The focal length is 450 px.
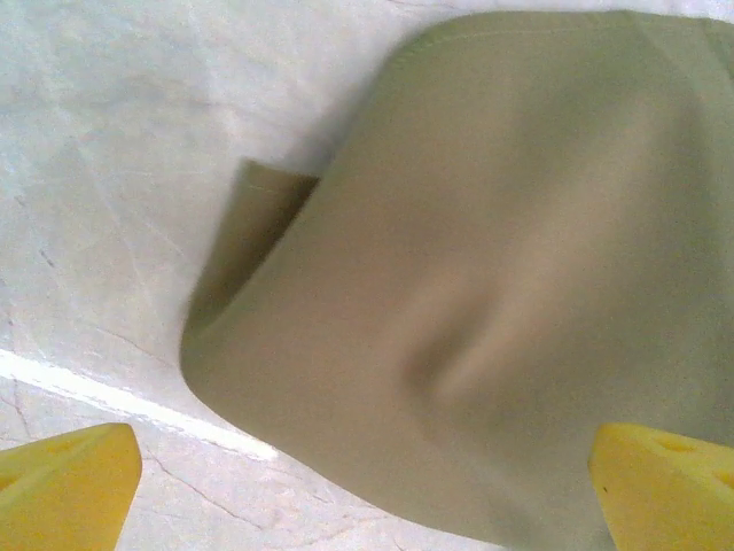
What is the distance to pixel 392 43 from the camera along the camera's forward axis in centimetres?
13.5

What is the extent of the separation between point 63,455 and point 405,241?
113 millimetres

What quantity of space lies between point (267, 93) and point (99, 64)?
0.136 ft

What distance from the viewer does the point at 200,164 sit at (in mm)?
126

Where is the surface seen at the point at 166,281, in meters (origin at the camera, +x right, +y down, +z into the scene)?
(-0.058, 0.001, 0.133)

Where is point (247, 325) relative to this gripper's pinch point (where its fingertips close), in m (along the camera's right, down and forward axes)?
(-0.038, -0.019, 0.055)

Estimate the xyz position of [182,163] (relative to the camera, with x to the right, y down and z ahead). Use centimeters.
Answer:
(-4.9, -3.1, 12.4)

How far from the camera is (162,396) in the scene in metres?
0.146

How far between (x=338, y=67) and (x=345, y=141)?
21mm

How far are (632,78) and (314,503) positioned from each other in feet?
0.697

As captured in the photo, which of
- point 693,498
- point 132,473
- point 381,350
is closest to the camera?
point 693,498

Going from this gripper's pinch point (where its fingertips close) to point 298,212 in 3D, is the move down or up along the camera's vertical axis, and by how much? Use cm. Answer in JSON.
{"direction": "up", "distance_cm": 5.5}

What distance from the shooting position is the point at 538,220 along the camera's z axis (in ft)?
0.569

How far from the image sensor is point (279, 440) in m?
0.169

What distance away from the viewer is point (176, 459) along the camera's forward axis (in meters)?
0.156

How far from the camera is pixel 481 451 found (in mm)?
205

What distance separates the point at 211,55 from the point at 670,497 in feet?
0.449

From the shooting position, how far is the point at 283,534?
0.622 feet

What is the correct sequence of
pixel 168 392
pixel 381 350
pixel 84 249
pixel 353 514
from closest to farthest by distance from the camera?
1. pixel 84 249
2. pixel 168 392
3. pixel 381 350
4. pixel 353 514

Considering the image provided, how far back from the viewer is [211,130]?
4.88 inches

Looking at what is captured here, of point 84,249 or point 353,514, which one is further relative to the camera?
point 353,514

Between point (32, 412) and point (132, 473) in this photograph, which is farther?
point (32, 412)

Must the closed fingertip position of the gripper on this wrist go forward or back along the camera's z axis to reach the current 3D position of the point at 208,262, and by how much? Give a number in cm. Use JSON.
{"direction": "forward", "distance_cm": 4.4}

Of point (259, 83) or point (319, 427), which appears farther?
point (319, 427)

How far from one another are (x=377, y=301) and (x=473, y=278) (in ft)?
0.127

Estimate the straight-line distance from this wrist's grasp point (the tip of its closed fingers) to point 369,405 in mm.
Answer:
85

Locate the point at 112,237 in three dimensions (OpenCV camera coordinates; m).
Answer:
(-0.068, -0.011, 0.123)
